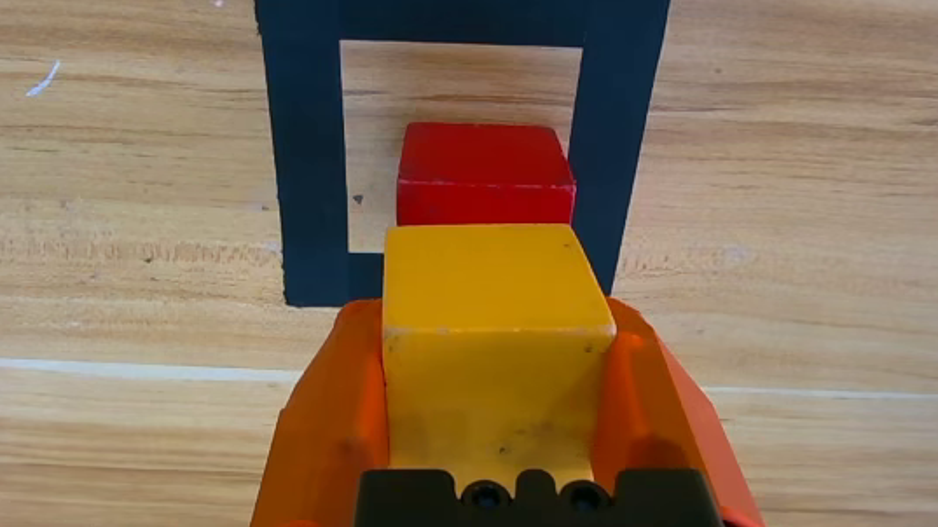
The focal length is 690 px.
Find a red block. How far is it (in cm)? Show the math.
Location: (467, 173)
Opposite edges: (399, 173), (570, 173)
Size in the image = 570 − 399 = 171 px
Physical size ≈ 4.0 cm
Depth = focal length × physical size ÷ size in the image = 690 × 4.0 ÷ 171 = 16.1 cm
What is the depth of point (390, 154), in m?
0.191
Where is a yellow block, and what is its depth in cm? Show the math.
Location: (498, 321)
Opposite edges: (383, 357), (601, 357)
Size in the image = 601 − 383 = 218 px
Physical size ≈ 3.8 cm
Depth = focal length × physical size ÷ size in the image = 690 × 3.8 ÷ 218 = 12.0 cm
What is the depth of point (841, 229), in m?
0.202
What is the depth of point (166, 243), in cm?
20.6
